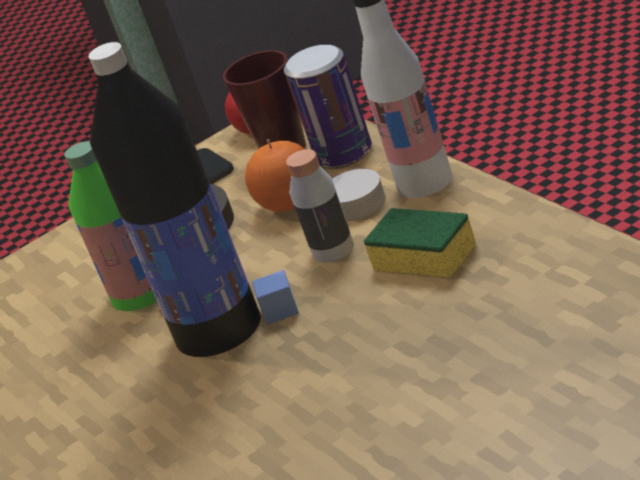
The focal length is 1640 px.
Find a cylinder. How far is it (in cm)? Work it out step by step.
Location: (359, 193)
Edges: (340, 199), (381, 186)
Apparent span = √((381 − 340)² + (199 − 186)²) = 43 px
Physical span ≈ 4.4 cm
Distance = focal length × physical span ÷ apparent span = 1640 × 4.4 ÷ 43 = 167.8 cm
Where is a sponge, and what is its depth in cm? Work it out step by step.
Location: (420, 242)
Edges: (365, 238), (473, 246)
Apparent span = √((473 − 365)² + (246 − 238)²) = 108 px
Physical span ≈ 10.4 cm
Distance = focal length × physical span ÷ apparent span = 1640 × 10.4 ÷ 108 = 157.9 cm
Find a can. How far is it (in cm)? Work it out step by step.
Location: (328, 106)
Edges: (308, 48), (348, 165)
Apparent span = √((348 − 308)² + (165 − 48)²) = 124 px
Physical span ≈ 13.4 cm
Distance = focal length × physical span ÷ apparent span = 1640 × 13.4 ÷ 124 = 177.2 cm
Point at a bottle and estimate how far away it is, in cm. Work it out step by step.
Location: (105, 233)
Edges: (68, 149), (136, 309)
Apparent span = √((136 − 68)² + (309 − 149)²) = 174 px
Physical span ≈ 18.1 cm
Distance = focal length × physical span ÷ apparent span = 1640 × 18.1 ÷ 174 = 170.6 cm
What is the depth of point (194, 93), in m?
3.295
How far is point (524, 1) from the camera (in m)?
3.545
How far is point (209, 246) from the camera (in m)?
1.512
